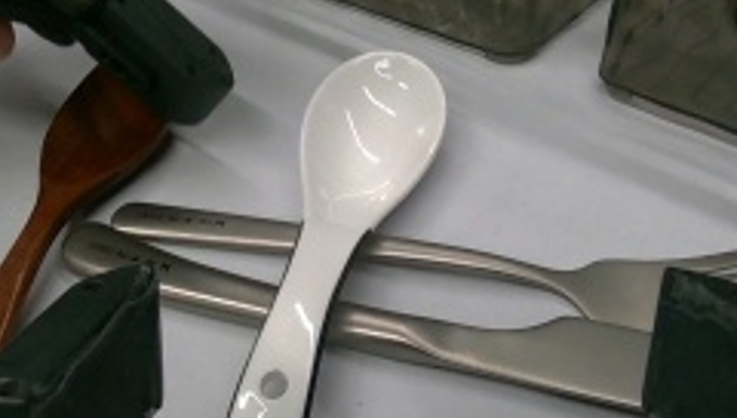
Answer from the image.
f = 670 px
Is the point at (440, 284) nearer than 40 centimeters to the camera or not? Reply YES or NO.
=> YES
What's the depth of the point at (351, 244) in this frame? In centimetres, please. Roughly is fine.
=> ~16 centimeters
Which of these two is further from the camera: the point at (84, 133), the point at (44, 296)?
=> the point at (84, 133)
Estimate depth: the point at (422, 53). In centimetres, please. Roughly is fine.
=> ~25 centimeters
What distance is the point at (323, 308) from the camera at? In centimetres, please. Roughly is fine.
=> ~15 centimeters
